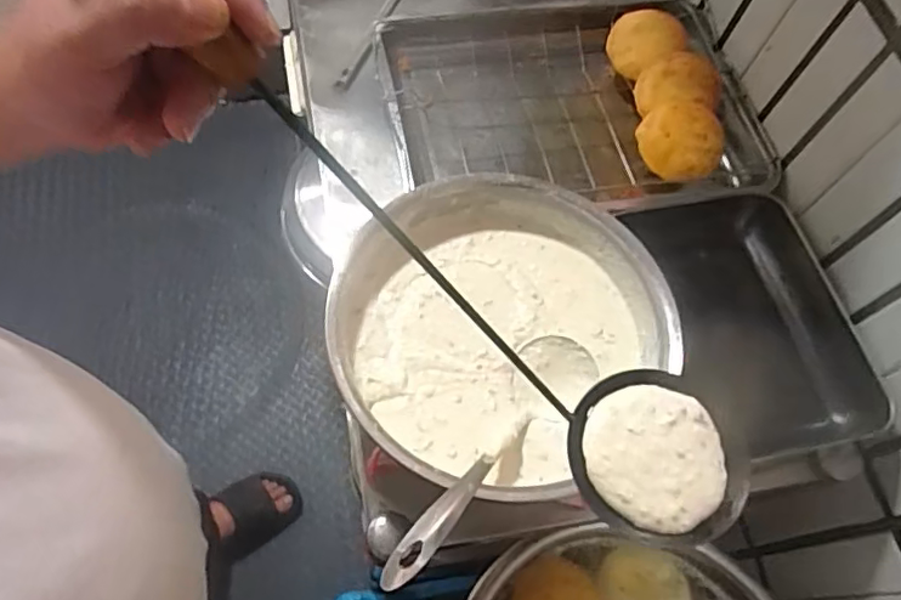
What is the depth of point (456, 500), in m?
0.489
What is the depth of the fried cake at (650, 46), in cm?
77.0
